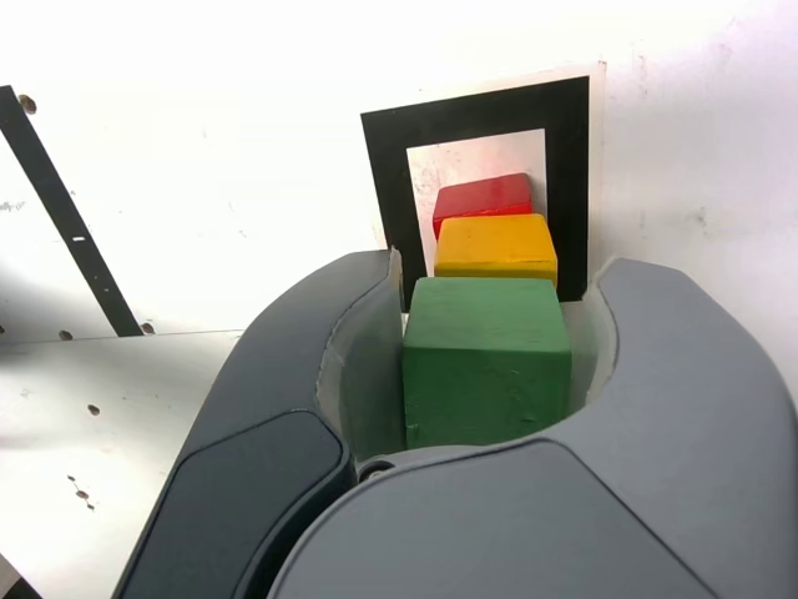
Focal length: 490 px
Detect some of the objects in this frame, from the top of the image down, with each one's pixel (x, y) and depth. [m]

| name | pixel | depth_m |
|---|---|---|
| red block | [509, 194] | 0.203 |
| yellow block | [515, 245] | 0.165 |

